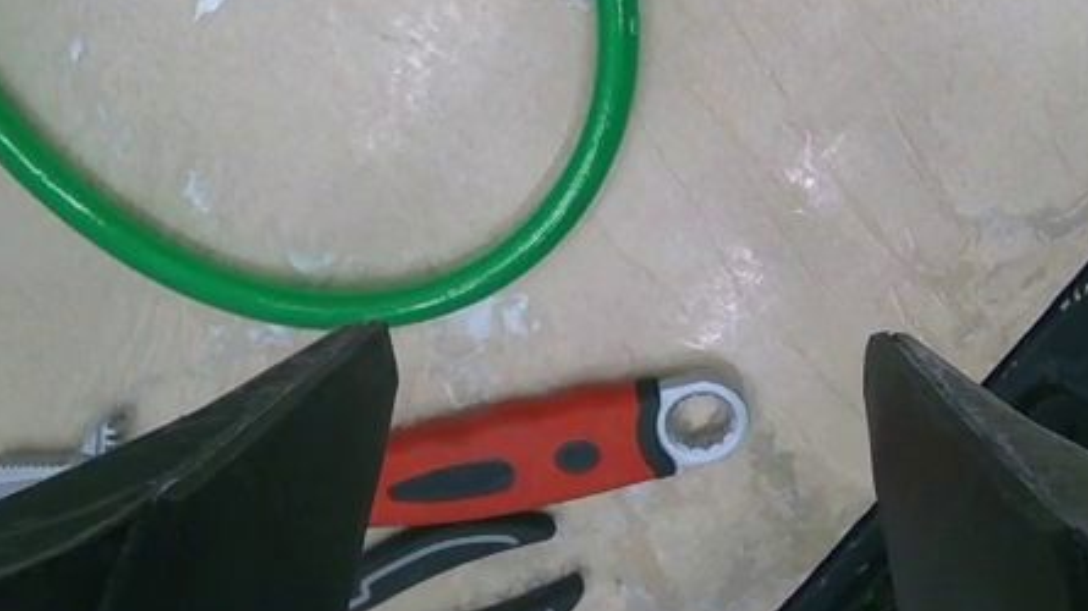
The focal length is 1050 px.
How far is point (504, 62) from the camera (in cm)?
30.4
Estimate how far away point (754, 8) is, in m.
0.304
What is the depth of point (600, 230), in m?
0.322
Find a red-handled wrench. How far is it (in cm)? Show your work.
Position in the image: (517, 455)
Opposite edges: (545, 398), (567, 498)
Apparent span = √((567 - 545)² + (498 - 398)²) = 102 px
Real span ≈ 3.4 cm
Distance = focal length × real span / apparent span = 1050 × 3.4 / 102 = 35.0 cm
